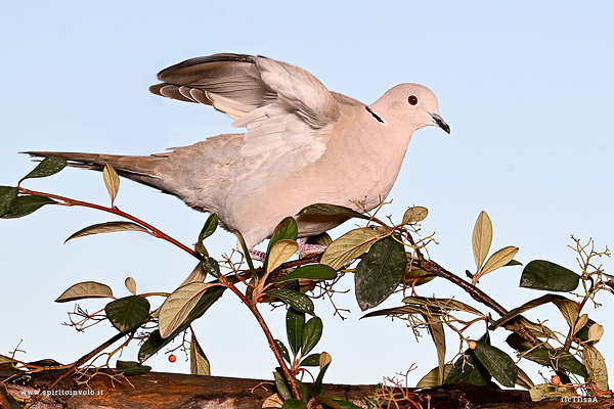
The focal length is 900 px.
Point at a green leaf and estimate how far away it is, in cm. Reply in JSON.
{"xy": [190, 317], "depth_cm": 58.4}
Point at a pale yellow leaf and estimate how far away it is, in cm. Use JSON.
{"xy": [107, 229], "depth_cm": 59.6}
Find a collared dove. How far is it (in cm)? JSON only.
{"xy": [275, 143], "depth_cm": 72.9}
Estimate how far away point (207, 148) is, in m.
0.75
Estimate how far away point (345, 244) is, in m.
0.60
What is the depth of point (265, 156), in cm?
73.4
